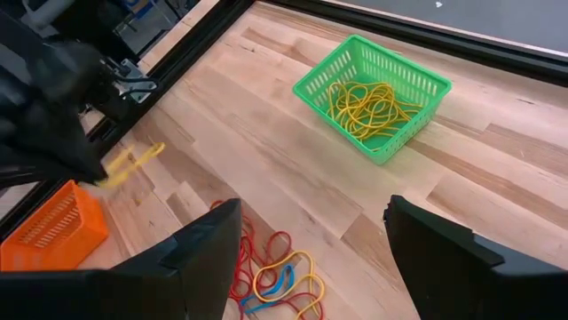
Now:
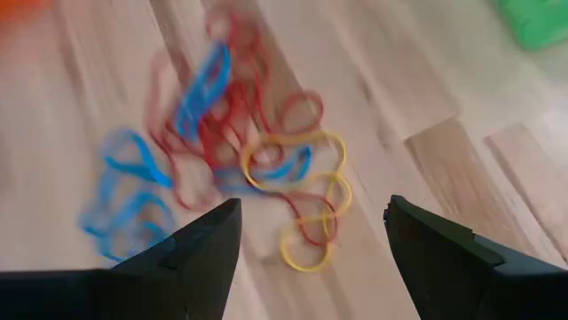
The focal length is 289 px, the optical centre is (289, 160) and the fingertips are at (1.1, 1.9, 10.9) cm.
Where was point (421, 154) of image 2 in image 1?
[352, 242]
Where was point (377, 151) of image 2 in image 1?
[328, 250]
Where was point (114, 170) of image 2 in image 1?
out of view
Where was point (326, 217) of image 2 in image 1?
[313, 304]
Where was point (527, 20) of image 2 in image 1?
[377, 150]
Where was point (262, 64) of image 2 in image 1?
[247, 224]
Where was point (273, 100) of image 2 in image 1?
[261, 243]
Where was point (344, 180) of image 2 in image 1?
[316, 276]
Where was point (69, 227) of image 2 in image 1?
out of view
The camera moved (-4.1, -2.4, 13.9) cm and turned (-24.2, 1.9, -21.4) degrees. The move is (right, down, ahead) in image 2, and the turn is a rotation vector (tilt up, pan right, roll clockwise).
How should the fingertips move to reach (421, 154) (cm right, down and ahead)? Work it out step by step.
Match in image 1: (352, 242)
Lens distortion: small
Corrected for the turn = (352, 242) rotated by (24.2, -1.9, 21.4) degrees = (329, 135)
Shift in x = 329 − 421 = -92 px
Pixels from centre = 329 − 289 = 40 px
Depth = (focal length × move right − pixels from centre × move ahead) / shift = (289 × (-4.1) − 40 × 13.9) / (-92) = (-1184.9 − 556) / (-92) = -1740.9 / (-92) = 18.9 cm
Right of the camera = (x − centre x) × depth / focal length = (421 − 289) × 18.9 / 289 = 8.6 cm
Down from the camera = (y − centre y) × depth / focal length = (154 − 160) × 18.9 / 289 = -0.4 cm
From the fingertips = (right, down, depth) − fingertips = (8.6, -0.4, 18.9) − (1.1, 1.9, 10.9) = (7.5, -2.3, 8.0) cm
If I closed now, would that point be between the fingertips? no
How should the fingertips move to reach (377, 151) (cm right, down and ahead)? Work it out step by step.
Match in image 1: (328, 250)
Lens distortion: small
Corrected for the turn = (328, 250) rotated by (24.2, -1.9, 21.4) degrees = (305, 134)
Shift in x = 305 − 377 = -72 px
Pixels from centre = 305 − 289 = 16 px
Depth = (focal length × move right − pixels from centre × move ahead) / shift = (289 × (-4.1) − 16 × 13.9) / (-72) = (-1184.9 − 222.4) / (-72) = -1407.3 / (-72) = 19.5 cm
Right of the camera = (x − centre x) × depth / focal length = (377 − 289) × 19.5 / 289 = 5.9 cm
Down from the camera = (y − centre y) × depth / focal length = (151 − 160) × 19.5 / 289 = -0.6 cm
From the fingertips = (right, down, depth) − fingertips = (5.9, -0.6, 19.5) − (1.1, 1.9, 10.9) = (4.8, -2.5, 8.6) cm
If I closed now, would that point be between the fingertips? no
